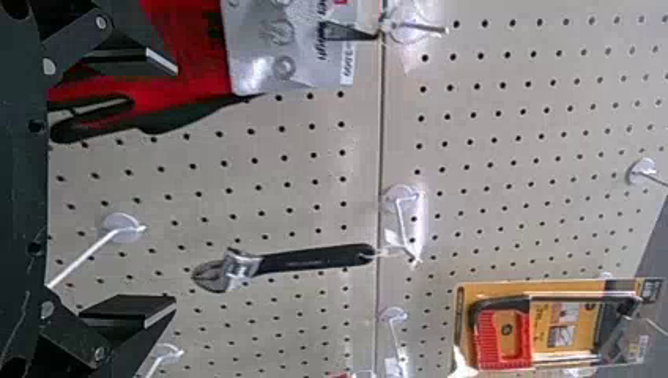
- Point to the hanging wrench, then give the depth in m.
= column 284, row 263, 0.280 m
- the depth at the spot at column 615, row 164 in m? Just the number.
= 0.414
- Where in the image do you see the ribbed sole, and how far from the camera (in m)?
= Can't see any ribbed sole.
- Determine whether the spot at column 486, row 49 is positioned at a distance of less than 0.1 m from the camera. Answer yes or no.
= No.
